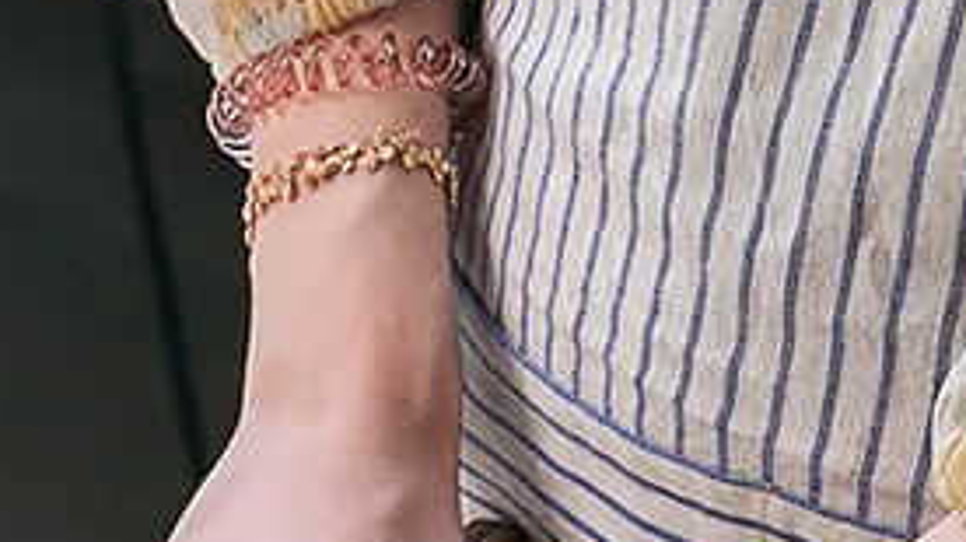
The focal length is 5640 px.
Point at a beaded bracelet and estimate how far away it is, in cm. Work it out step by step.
Location: (341, 75)
Endpoints: (208, 99), (481, 61)
Span in the image = sqrt((481 - 208)^2 + (99 - 61)^2) = 276 px
Actual span ≈ 6.8 cm
Depth = focal length * actual span / span in the image = 5640 * 6.8 / 276 = 139.0 cm
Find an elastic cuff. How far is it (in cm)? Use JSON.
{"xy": [316, 5], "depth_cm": 139.4}
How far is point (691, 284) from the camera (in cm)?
130.5
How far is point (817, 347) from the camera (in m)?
1.288
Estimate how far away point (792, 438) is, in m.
1.301
